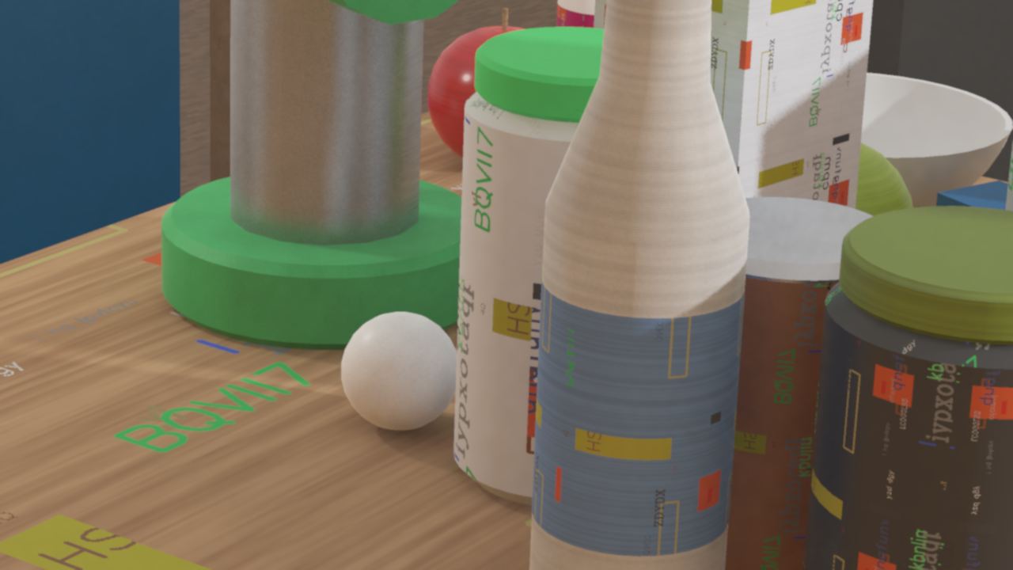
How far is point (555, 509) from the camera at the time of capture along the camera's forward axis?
80.8 centimetres

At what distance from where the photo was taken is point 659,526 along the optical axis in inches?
31.44

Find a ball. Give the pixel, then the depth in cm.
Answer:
(400, 370), 96.0 cm

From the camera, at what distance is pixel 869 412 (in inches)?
30.08

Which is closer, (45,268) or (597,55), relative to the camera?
(597,55)

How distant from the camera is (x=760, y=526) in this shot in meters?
0.865

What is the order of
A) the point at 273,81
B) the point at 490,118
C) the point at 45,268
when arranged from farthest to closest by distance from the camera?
the point at 45,268 → the point at 273,81 → the point at 490,118

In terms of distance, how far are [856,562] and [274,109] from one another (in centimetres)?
36.5

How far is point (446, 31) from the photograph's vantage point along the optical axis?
4887 millimetres

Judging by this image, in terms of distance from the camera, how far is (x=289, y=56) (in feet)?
3.423

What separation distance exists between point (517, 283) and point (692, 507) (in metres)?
0.127

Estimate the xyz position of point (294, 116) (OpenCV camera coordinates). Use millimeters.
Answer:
(-82, -65, 1051)

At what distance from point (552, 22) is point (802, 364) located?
415.9 cm

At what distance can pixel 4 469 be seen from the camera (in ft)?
3.084

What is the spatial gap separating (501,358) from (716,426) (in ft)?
0.423

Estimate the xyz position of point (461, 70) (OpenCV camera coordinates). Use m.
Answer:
(-0.021, -0.099, 1.255)

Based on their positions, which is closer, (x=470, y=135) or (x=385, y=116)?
(x=470, y=135)

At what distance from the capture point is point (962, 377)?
2.446ft
